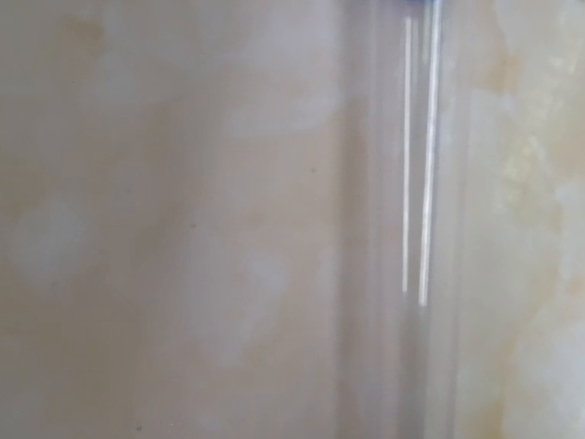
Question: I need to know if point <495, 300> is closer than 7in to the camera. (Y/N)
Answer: Y

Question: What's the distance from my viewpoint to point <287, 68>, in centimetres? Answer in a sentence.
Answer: The range from the camera to point <287, 68> is 8.4cm.

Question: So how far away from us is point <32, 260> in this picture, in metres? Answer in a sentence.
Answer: Point <32, 260> is at a depth of 0.103m.

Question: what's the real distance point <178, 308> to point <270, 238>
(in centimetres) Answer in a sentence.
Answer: The segment joining point <178, 308> and point <270, 238> has a length of 2.1cm.

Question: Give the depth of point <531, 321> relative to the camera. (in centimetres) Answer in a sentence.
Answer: Seen from the camera, point <531, 321> lies at a depth of 8.0cm.

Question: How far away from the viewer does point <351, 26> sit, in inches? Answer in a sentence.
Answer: From where the picture was taken, point <351, 26> is about 3.2in away.

